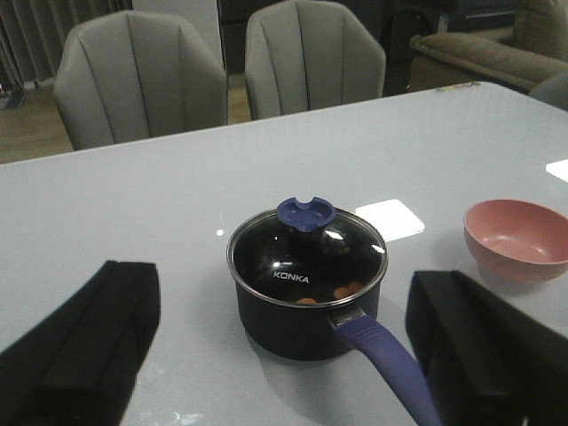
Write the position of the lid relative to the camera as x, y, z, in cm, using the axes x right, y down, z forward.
2.7, 5.8, 43.5
